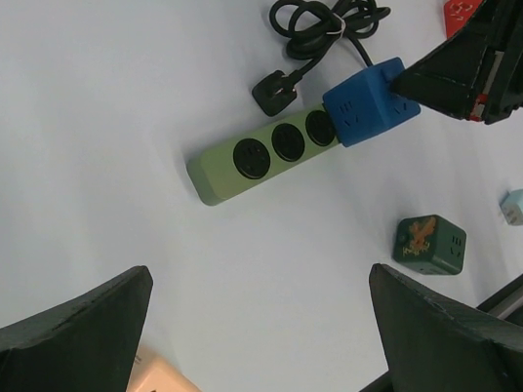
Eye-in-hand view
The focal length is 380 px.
**Question:** State the distance between the gripper fingertips and the plug at pixel <273, 94>. [m] Round it. Answer in JSON.
**Answer:** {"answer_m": 0.26}

**Question:** Along the approach vector, what's the offset from the TCP to the blue cube at pixel <362, 106> (m)? Round it. Answer in JSON.
**Answer:** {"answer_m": 0.23}

**Question:** The blue cube at pixel <362, 106> on the left side of the tool? Answer in JSON.
**Answer:** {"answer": false}

**Question:** Tell me the sideways offset of the dark green cube adapter at pixel <429, 246> relative to the end effector. [m] Round it. Answer in JSON. Count right as positive.
**Answer:** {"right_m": 0.19}

